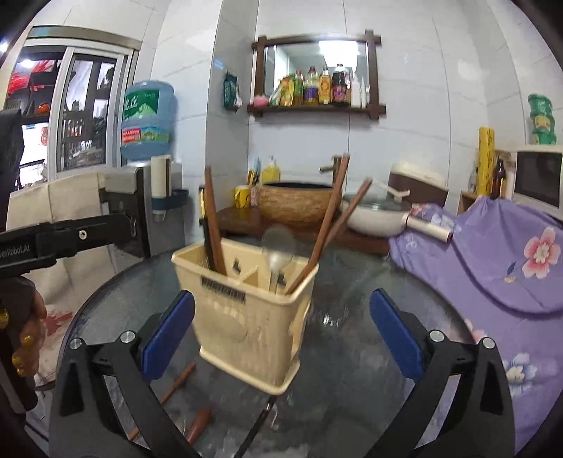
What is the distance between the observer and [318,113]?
106.9cm

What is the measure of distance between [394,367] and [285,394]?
0.160 metres

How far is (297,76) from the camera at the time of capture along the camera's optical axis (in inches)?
37.99

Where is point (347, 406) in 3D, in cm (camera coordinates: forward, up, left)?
(18.1, -21.2, -7.7)

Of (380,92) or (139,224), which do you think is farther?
(380,92)

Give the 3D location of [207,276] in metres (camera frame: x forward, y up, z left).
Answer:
(0.184, -0.044, 0.066)

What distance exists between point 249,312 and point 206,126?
92.9 centimetres

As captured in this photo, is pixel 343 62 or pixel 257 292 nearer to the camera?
pixel 257 292

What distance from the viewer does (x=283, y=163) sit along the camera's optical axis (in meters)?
1.215

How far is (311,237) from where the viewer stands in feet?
2.456

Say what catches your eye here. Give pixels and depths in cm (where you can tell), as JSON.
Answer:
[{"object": "metal spoon", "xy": [280, 247], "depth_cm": 21.5}, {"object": "beige slotted utensil holder", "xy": [246, 317], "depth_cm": 17.7}, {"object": "purple flowered cloth", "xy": [493, 264]}]

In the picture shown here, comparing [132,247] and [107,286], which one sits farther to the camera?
[132,247]

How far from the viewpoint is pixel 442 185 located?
0.767 meters

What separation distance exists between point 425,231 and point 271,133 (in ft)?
3.190

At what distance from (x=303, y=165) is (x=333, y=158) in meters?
0.199

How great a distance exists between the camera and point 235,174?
1164 mm

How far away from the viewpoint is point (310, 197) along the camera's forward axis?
79.4cm

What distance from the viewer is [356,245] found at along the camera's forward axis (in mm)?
724
